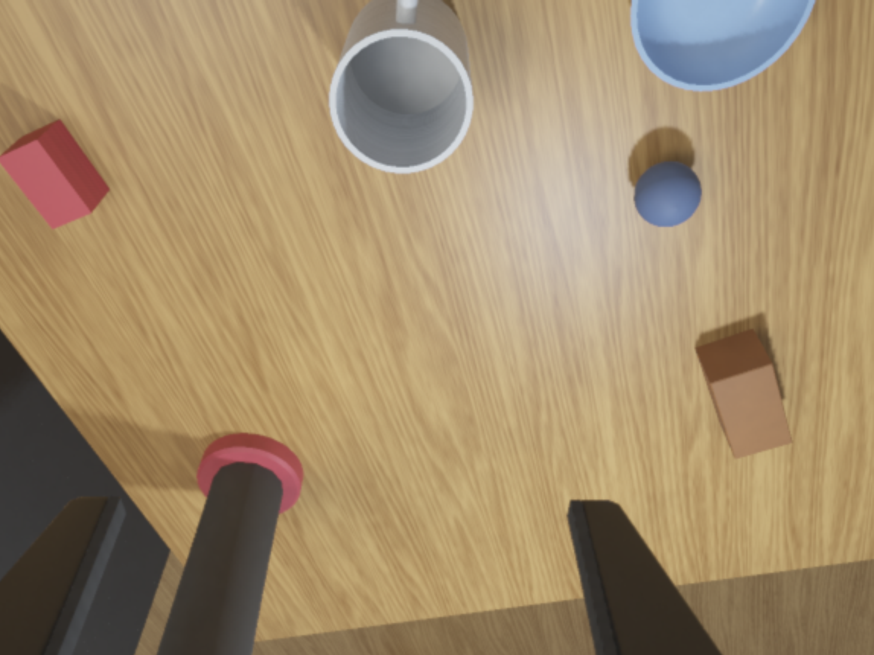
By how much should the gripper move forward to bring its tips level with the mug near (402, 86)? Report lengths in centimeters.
Around 36.4 cm forward.
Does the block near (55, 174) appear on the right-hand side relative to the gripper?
no
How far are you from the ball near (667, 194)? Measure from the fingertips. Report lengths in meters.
About 0.378 m from the ball near (667, 194).
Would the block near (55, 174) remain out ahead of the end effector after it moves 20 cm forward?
yes
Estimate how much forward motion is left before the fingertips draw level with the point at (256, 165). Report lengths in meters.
Approximately 0.372 m.
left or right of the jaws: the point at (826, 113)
I'd say right.
